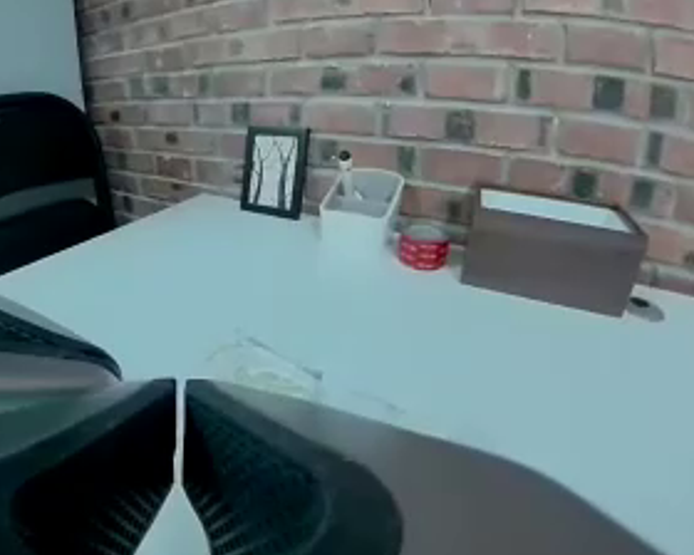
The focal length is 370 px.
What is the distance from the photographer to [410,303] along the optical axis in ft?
1.449

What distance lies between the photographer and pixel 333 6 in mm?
480

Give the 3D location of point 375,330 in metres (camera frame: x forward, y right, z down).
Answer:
(0.394, 0.029, 0.053)

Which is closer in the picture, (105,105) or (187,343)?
(187,343)

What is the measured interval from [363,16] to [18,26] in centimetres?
64.2

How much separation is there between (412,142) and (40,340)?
54.6cm

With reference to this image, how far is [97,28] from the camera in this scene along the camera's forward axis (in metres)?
0.596

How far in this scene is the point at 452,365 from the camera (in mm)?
362

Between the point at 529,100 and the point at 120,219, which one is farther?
the point at 120,219

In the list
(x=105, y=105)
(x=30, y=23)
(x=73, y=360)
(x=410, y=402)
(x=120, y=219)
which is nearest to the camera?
(x=73, y=360)

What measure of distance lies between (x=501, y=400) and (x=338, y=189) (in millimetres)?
351

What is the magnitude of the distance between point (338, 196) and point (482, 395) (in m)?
0.331

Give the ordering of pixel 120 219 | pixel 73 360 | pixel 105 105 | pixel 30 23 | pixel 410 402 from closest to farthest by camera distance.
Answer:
pixel 73 360 → pixel 410 402 → pixel 30 23 → pixel 105 105 → pixel 120 219

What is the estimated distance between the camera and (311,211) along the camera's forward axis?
2.118ft

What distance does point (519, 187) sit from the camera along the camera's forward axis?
53.0 cm

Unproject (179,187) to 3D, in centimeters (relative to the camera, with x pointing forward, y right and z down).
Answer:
(72.4, -34.7, -19.0)

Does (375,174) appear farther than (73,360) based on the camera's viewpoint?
Yes

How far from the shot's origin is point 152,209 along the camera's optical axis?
780 mm

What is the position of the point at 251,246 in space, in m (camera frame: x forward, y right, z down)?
(0.522, -0.132, -0.042)

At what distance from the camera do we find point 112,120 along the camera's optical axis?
0.700 metres

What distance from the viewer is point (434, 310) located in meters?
0.434

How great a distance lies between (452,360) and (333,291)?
15.1cm

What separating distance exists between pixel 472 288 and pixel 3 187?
766mm
